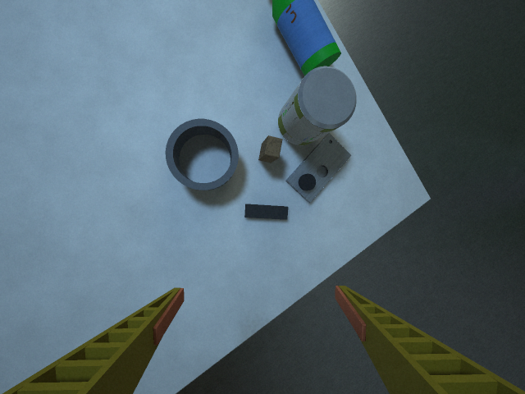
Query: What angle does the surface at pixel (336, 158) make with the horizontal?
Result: ~0 deg
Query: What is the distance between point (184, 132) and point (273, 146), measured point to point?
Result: ~4.7 in
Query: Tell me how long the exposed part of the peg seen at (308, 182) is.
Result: ~0.3 in
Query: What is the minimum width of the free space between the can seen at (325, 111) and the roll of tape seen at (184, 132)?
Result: ~3.1 in
